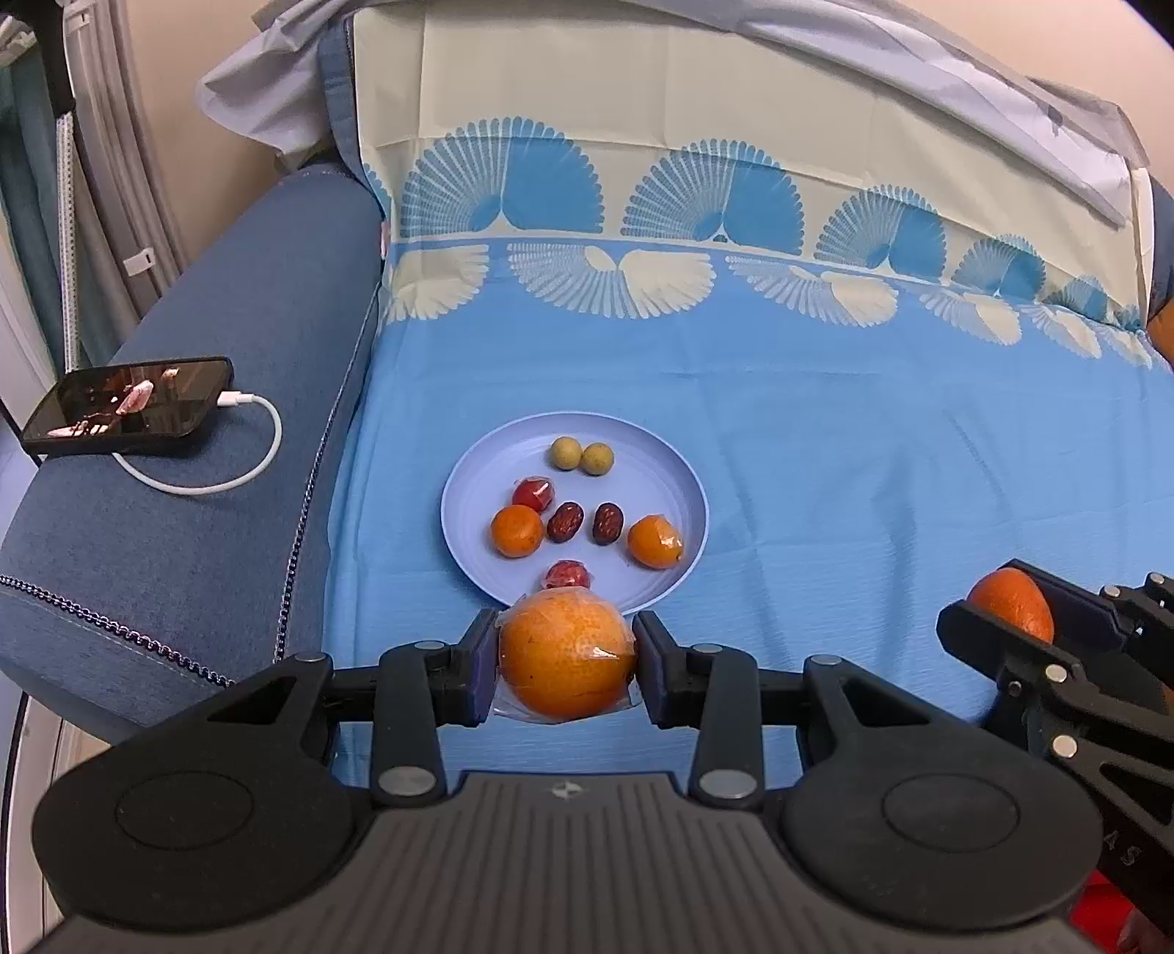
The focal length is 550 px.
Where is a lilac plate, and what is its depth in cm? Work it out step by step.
Location: (650, 478)
Edge pixels: (441, 500), (707, 521)
Apparent size = √((707 − 441)² + (521 − 500)²) = 267 px
Actual size ≈ 20.2 cm
Distance = focal length × actual size / apparent size = 550 × 20.2 / 267 = 41.6 cm
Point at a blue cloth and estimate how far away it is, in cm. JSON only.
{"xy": [874, 468], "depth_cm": 47.0}
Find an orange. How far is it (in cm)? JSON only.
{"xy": [569, 647], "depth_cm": 12.1}
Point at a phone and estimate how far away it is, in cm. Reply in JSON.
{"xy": [152, 405], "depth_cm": 25.4}
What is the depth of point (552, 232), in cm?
67.0
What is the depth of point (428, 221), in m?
0.622
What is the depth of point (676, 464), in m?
0.438
